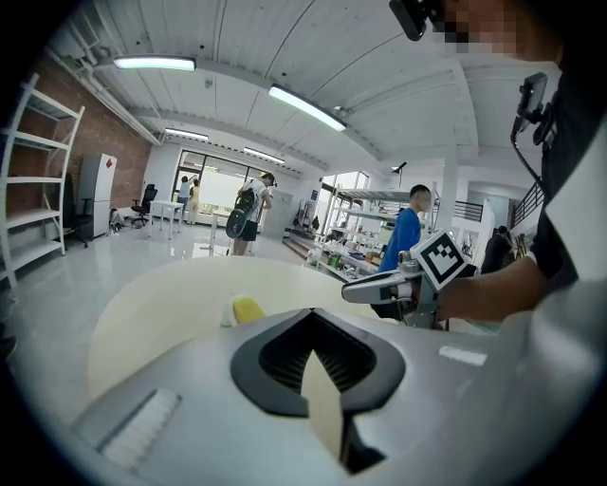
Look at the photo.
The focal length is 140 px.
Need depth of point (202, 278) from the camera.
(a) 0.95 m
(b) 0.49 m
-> b
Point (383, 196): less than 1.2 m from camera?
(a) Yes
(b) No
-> b
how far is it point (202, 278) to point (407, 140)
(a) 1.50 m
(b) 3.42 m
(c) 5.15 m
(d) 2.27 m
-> b
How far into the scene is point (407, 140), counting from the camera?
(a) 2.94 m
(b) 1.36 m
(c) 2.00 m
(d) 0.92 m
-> c
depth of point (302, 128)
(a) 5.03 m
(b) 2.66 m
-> b
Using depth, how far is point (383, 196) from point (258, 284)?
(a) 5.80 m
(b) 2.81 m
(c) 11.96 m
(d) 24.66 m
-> b
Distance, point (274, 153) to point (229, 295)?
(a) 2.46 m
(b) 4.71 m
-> b
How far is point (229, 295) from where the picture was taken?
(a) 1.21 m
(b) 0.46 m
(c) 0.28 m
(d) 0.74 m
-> b
